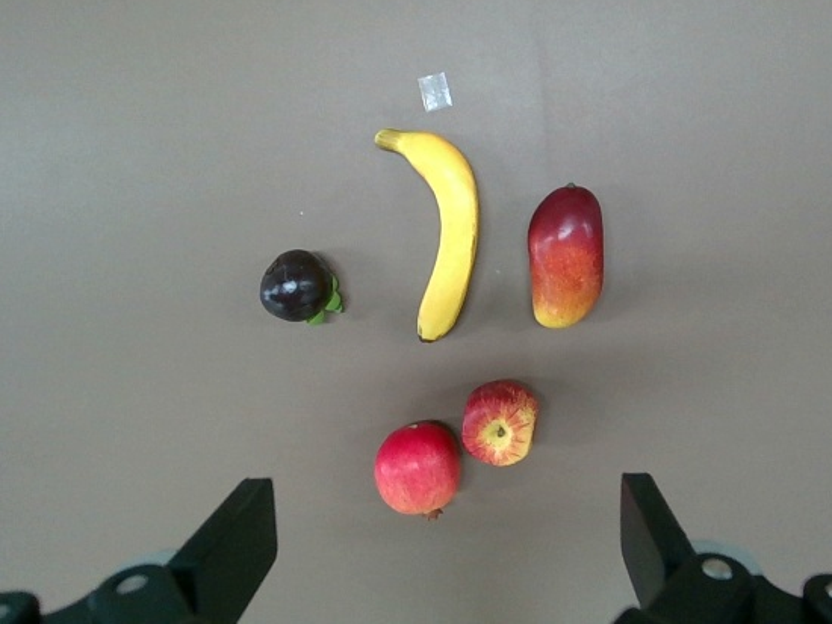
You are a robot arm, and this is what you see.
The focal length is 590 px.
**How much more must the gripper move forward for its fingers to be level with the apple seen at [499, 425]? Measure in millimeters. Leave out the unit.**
319

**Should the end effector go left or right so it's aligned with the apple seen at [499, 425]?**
right

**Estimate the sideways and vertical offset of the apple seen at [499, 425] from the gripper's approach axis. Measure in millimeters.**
19 right / 98 down

